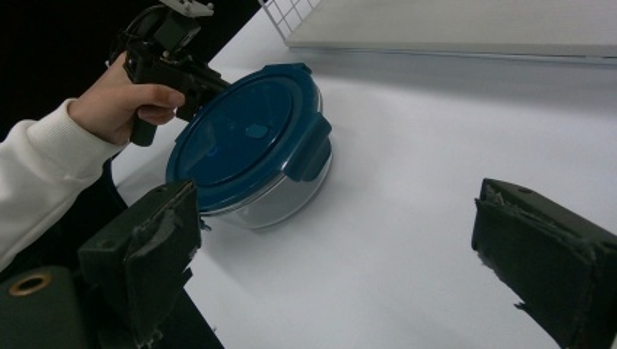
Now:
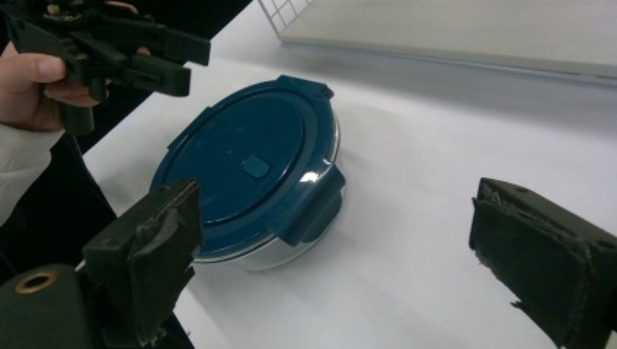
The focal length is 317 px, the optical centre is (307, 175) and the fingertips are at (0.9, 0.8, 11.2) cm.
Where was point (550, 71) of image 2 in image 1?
[555, 56]
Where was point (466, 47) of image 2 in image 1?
[466, 39]
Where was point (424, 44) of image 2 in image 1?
[425, 39]
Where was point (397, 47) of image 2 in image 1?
[400, 44]
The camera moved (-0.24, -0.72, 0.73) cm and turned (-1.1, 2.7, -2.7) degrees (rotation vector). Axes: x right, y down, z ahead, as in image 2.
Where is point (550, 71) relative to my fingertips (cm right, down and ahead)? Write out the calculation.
Same point in image 1: (555, 56)
Lens distortion: small
With the camera's turn undone = (555, 56) rotated by (1.1, -2.7, 2.7) degrees = (539, 65)
Shift in x = 539 - 550 = -11 px
Pixels from centre = 539 - 307 = 232 px
Depth = (focal length · move right - pixels from centre · move ahead) / shift = (317 · (-0.24) - 232 · 0.73) / (-11) = (-76.08 - 169.36) / (-11) = -245.44 / (-11) = 22.3 cm
Right of the camera ≈ 17.3 cm
Down from the camera ≈ -7.4 cm
Offset = (right, down, depth) - fingertips = (17.3, -7.4, 22.3) - (0.9, 0.8, 11.2) = (16.4, -8.2, 11.1) cm
Between the fingers? no
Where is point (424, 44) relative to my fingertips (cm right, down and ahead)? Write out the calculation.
Same point in image 1: (425, 39)
Lens distortion: small
With the camera's turn undone = (425, 39) rotated by (1.1, -2.7, 2.7) degrees = (415, 39)
Shift in x = 415 - 424 = -9 px, too small to triangulate
Estimated depth ≈ 28.3 cm
Right of the camera = (x - centre x) · depth / focal length = (424 - 307) · 28.3 / 317 = 10.4 cm
Down from the camera = (y - centre y) · depth / focal length = (44 - 175) · 28.3 / 317 = -11.7 cm
Offset = (right, down, depth) - fingertips = (10.4, -11.7, 28.3) - (0.9, 0.8, 11.2) = (9.5, -12.5, 17.1) cm
Between the fingers? no
